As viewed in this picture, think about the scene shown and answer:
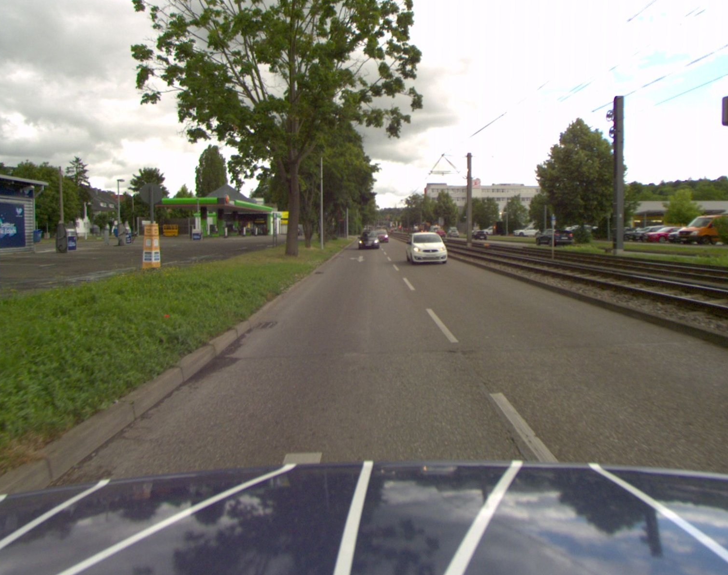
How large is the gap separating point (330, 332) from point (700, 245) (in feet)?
118

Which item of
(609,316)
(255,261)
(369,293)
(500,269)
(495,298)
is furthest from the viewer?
(255,261)

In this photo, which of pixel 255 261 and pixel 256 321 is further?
pixel 255 261

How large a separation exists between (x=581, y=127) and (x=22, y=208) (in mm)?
43392

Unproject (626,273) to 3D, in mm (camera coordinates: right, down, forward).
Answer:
(9140, -526, 15239)

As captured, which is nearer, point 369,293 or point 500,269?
point 369,293

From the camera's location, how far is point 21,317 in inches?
267

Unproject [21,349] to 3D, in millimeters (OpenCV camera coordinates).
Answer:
(-3651, 644, 4837)

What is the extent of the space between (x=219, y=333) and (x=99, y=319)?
1.60 m

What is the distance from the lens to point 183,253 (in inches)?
1041

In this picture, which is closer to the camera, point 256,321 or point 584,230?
point 256,321

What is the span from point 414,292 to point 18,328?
8.88m

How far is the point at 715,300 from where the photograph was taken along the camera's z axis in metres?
8.94

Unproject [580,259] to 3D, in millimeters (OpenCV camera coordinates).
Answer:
(10778, -1453, 21671)

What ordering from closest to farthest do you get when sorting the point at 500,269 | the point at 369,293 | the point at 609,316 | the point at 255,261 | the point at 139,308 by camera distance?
the point at 139,308 → the point at 609,316 → the point at 369,293 → the point at 500,269 → the point at 255,261

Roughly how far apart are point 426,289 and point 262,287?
4.70 meters

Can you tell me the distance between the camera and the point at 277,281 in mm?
12664

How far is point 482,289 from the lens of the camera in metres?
12.6

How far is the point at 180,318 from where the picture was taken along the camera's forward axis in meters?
6.84

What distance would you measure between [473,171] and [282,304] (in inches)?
1053

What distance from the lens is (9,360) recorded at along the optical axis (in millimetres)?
4467

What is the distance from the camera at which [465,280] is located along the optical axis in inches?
575

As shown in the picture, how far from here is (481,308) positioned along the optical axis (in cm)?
982
